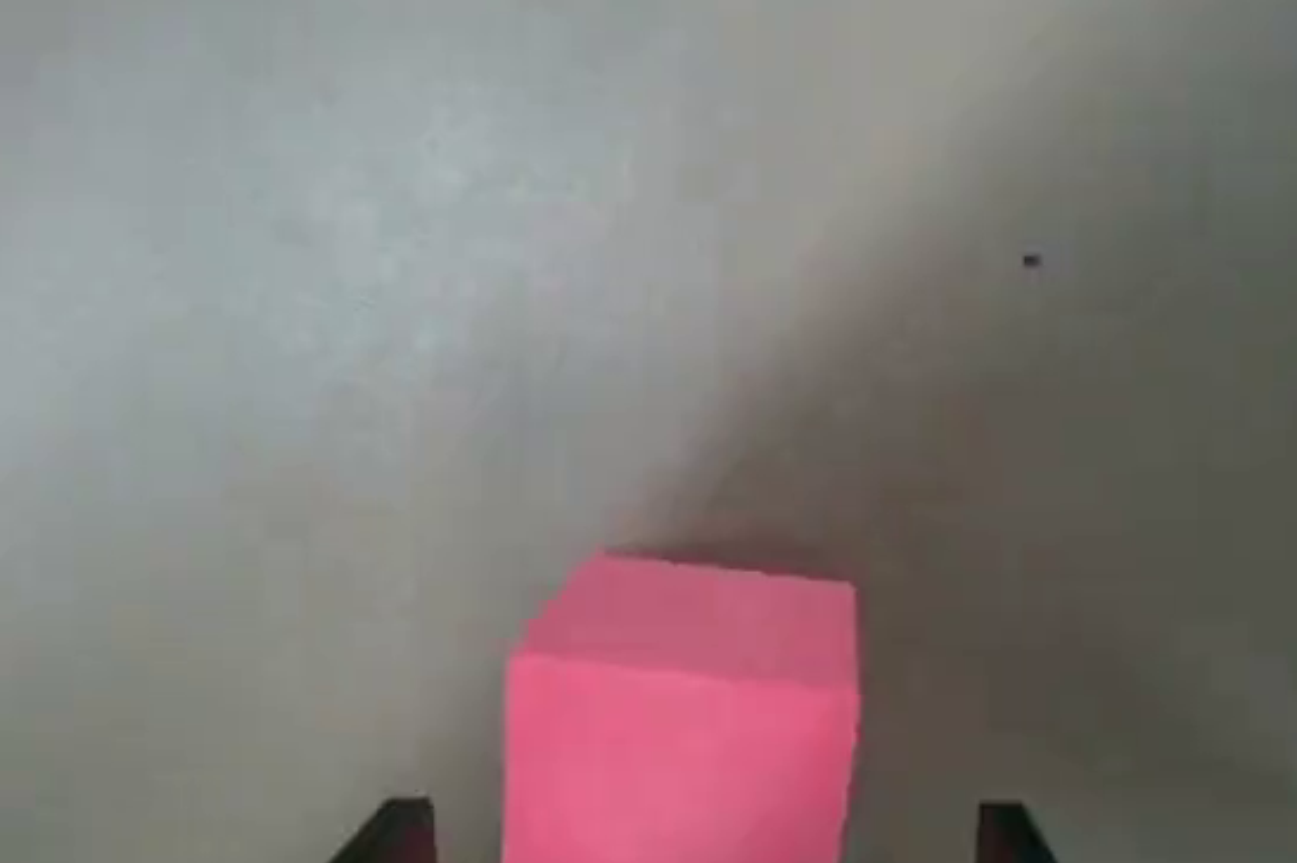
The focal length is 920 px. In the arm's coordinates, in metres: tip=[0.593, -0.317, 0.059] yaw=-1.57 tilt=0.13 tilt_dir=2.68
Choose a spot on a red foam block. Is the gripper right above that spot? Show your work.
Red foam block: pixel (672, 778)
Spot straight below the gripper: (711, 816)
Offset right in the picture: about -0.006 m
Offset up in the picture: about 0.011 m
Picture right, in the arm's axes = (cos(yaw), sin(yaw)) = (cos(-1.57), sin(-1.57)) = (0.001, -1.000)
Picture up, in the arm's axes = (-sin(yaw), cos(yaw)) = (1.000, 0.001)
Move = offset right * picture right + offset up * picture up = -0.006 * (0.001, -1.000) + 0.011 * (1.000, 0.001) = (0.011, 0.006) m
Goal = tip + move = (0.593, -0.317) + (0.011, 0.006) = (0.604, -0.311) m
Distance to move = sqrt(0.011^2 + 0.006^2) = 0.013 m
Lined up (within 0.02 m)? 0.013 < 0.02, so yes
